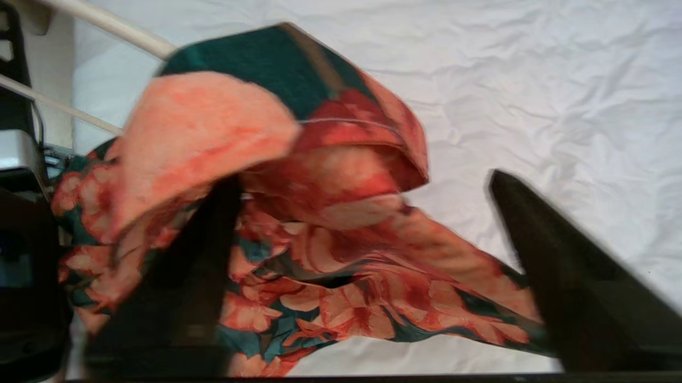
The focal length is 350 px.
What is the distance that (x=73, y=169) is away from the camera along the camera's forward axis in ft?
1.530

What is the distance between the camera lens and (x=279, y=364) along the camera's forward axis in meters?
0.424

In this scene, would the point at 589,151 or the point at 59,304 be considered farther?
the point at 589,151

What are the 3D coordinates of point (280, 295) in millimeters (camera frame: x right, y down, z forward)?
(-68, 117, 384)

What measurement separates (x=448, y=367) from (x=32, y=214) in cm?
54.9

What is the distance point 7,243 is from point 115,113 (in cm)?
21.2

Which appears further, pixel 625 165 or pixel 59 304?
pixel 625 165

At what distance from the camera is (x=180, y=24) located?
539 millimetres

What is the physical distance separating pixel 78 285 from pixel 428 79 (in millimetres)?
584

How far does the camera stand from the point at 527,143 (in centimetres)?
56.4

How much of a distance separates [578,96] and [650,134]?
14.3 cm

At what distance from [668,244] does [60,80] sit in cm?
98.7

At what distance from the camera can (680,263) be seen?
0.528 m

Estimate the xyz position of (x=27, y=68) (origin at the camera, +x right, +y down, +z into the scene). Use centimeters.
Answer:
(-45.7, -18.0, 49.3)

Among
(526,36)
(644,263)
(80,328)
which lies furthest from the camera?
(526,36)

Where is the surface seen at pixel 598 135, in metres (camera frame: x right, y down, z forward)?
(0.452, -0.099, 0.588)

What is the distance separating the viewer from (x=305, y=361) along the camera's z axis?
16.84 inches

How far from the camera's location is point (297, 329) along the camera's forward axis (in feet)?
1.382

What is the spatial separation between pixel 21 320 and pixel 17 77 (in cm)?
34.1

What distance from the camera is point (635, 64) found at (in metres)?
0.637

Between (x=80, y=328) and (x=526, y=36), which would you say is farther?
(x=526, y=36)

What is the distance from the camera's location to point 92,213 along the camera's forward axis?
1.492 ft

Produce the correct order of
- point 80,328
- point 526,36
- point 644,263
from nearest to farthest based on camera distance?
point 80,328
point 644,263
point 526,36
